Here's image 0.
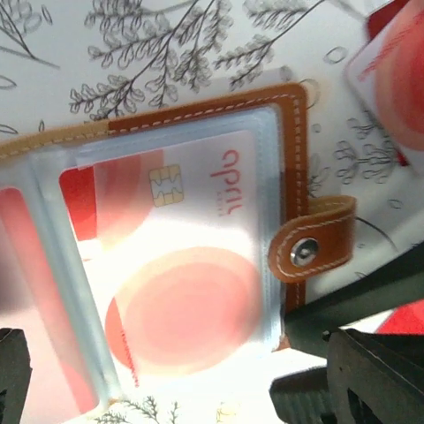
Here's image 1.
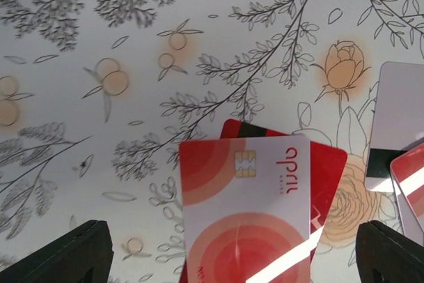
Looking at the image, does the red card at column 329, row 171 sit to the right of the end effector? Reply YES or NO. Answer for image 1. YES
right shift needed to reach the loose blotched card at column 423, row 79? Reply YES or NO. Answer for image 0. YES
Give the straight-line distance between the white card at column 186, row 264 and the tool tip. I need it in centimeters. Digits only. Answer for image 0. 3.3
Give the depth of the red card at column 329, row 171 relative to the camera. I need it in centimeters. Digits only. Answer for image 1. 12.7
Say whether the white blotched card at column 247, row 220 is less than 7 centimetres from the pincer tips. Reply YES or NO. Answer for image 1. YES
